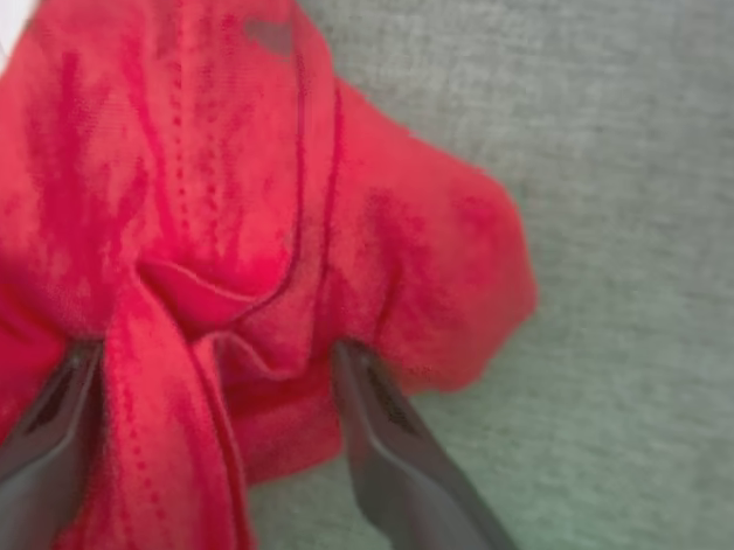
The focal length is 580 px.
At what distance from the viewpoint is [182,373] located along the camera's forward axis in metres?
0.078

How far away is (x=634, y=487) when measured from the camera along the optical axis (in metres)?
0.098

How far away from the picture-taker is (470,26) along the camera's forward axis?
0.349 feet

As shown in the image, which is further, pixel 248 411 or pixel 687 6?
pixel 687 6

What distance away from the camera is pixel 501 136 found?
10.4 centimetres

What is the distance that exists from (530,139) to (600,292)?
27 millimetres

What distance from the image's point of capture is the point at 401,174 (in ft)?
0.292

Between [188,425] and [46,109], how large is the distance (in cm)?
5.2

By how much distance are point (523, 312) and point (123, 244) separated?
62mm

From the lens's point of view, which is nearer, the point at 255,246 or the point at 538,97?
the point at 255,246

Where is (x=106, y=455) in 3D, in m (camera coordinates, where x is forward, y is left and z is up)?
(0.081, 0.040, -0.028)

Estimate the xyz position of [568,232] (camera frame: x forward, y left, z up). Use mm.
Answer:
(102, -31, 6)

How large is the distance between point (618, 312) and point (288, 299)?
0.052 m

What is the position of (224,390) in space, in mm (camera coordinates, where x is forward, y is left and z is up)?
(88, 22, -18)

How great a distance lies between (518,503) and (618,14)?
0.081 metres

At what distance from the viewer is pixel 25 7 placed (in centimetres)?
8.4

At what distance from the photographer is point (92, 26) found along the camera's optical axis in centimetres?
8.2

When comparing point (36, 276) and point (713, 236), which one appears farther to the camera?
point (713, 236)

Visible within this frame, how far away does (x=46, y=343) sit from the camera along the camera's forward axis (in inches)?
3.29

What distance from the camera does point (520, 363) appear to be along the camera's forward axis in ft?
0.325

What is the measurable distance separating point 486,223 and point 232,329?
1.56 inches
